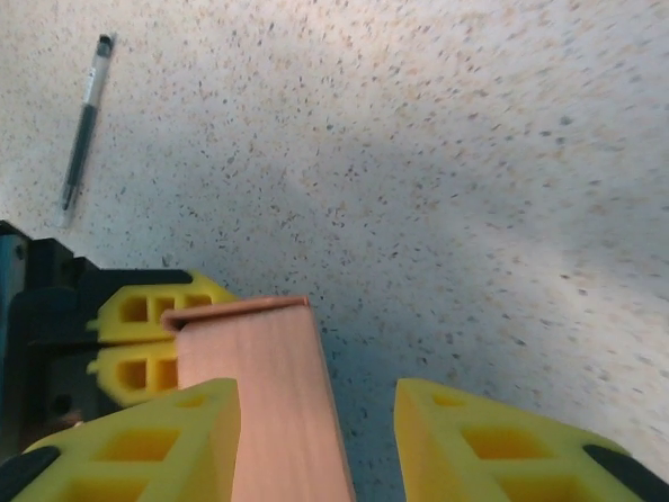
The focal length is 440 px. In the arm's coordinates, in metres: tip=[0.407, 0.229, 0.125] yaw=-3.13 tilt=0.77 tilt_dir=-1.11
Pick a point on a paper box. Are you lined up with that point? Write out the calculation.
Paper box: at (269, 402)
Where the gripper would land if it went straight down: (418, 364)
Gap right in the image ~ -0.021 m
Gap up in the image ~ -0.004 m
Image right, in the arm's axes = (cos(yaw), sin(yaw)) = (cos(-3.13), sin(-3.13)) = (-1.000, -0.012)
Image up, in the arm's axes = (-sin(yaw), cos(yaw)) = (0.012, -1.000)
Move = gap right * image right + gap up * image up = -0.021 * (-1.000, -0.012) + (-0.004) * (0.012, -1.000) = (0.021, 0.004) m
Goal = tip + move = (0.407, 0.229) + (0.021, 0.004) = (0.428, 0.233) m
Distance to move = sqrt(0.021**2 + 0.004**2) = 0.021 m
Lined up (within 0.02 m)? 0.021 >= 0.02, so no
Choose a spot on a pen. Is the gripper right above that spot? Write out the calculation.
Pen: at (85, 119)
Where the gripper would land if it went straight down: (418, 364)
Gap right in the image ~ -0.222 m
Gap up in the image ~ 0.164 m
Image right, in the arm's axes = (cos(yaw), sin(yaw)) = (cos(-3.13), sin(-3.13)) = (-1.000, -0.012)
Image up, in the arm's axes = (-sin(yaw), cos(yaw)) = (0.012, -1.000)
Move = gap right * image right + gap up * image up = -0.222 * (-1.000, -0.012) + 0.164 * (0.012, -1.000) = (0.224, -0.161) m
Goal = tip + move = (0.407, 0.229) + (0.224, -0.161) = (0.631, 0.068) m
Distance to move = sqrt(0.224**2 + (-0.161)**2) = 0.276 m
Lined up (within 0.02 m)? 0.276 >= 0.02, so no
